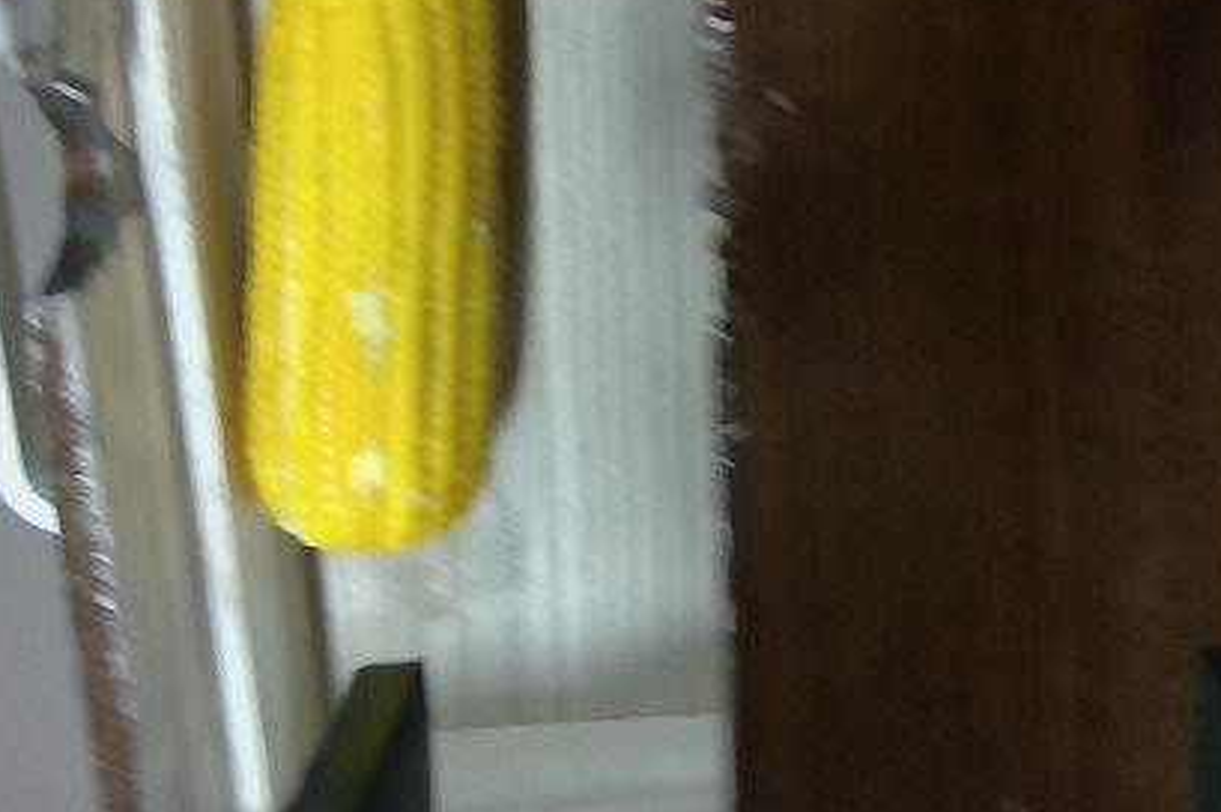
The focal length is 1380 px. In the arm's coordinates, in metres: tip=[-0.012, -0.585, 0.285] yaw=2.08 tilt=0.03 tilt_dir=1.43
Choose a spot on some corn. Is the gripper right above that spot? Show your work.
Corn: pixel (377, 105)
Spot straight below the gripper: (763, 494)
Offset right in the image ~ -0.070 m
Offset up in the image ~ 0.064 m
Image right, in the arm's axes = (cos(yaw), sin(yaw)) = (cos(2.08), sin(2.08)) = (-0.487, 0.873)
Image up, in the arm's axes = (-sin(yaw), cos(yaw)) = (-0.873, -0.487)
Move = offset right * image right + offset up * image up = -0.070 * (-0.487, 0.873) + 0.064 * (-0.873, -0.487) = (-0.022, -0.092) m
New position = tip + move = (-0.012, -0.585) + (-0.022, -0.092) = (-0.034, -0.677) m
Length of the move = sqrt((-0.022)**2 + (-0.092)**2) = 0.095 m
Lined up (within 0.02 m)? 0.095 >= 0.02, so no
